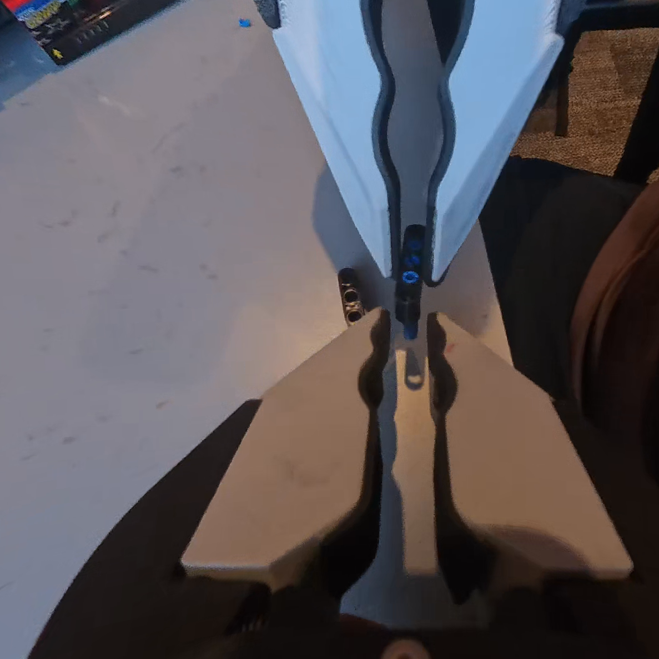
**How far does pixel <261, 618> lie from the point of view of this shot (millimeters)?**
62mm

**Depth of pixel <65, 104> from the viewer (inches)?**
8.8in

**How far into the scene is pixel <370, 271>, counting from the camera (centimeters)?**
18.0cm

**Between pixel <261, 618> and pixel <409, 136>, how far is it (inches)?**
7.4in

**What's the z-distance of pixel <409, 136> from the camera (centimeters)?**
19.7cm

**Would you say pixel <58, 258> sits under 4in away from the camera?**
no

